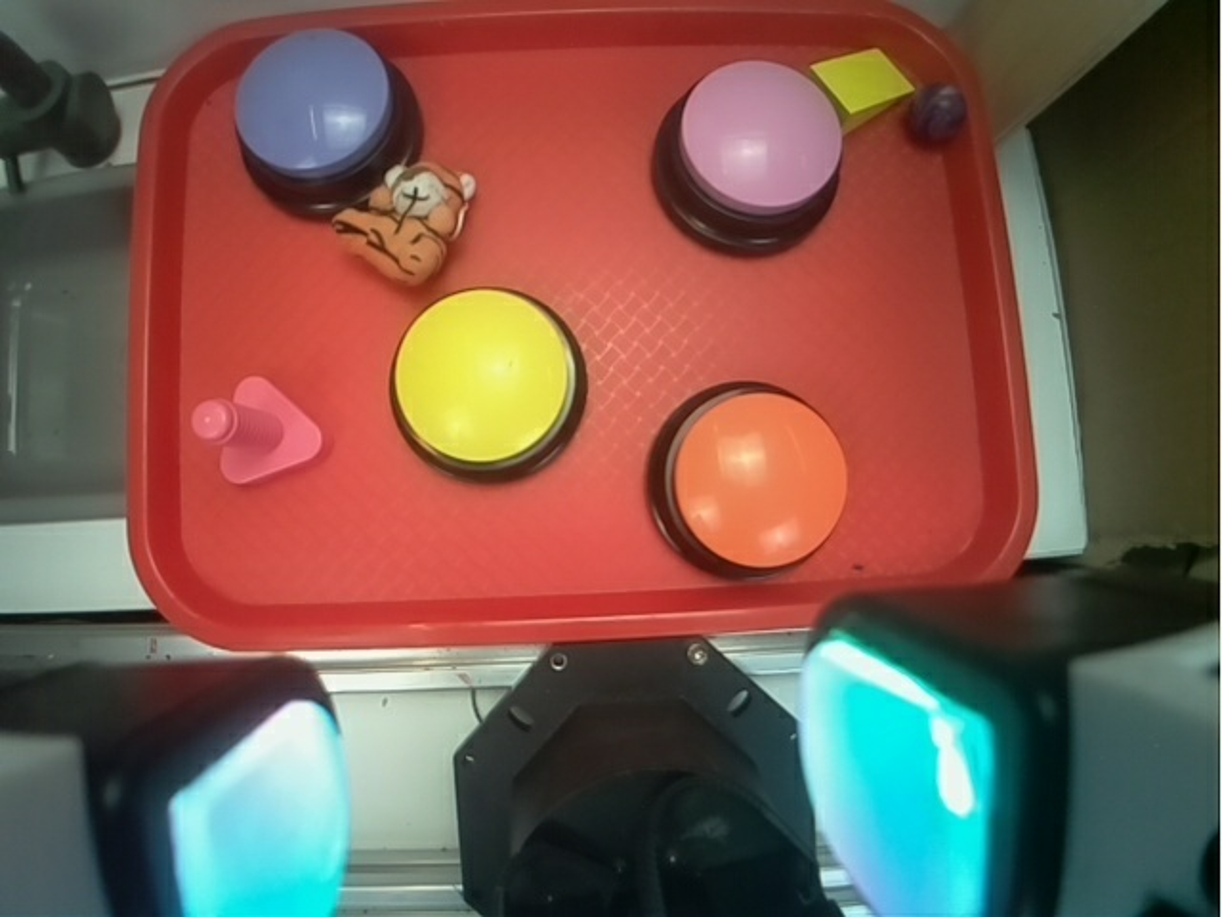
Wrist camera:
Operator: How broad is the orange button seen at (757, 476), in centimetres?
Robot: 7.3 centimetres
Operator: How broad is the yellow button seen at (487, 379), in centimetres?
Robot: 8.1 centimetres
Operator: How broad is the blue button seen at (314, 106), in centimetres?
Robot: 8.1 centimetres
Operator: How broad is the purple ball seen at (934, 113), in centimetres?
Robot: 2.8 centimetres
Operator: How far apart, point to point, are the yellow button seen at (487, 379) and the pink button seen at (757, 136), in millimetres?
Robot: 160 millimetres
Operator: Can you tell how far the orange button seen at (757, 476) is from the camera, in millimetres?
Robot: 258 millimetres
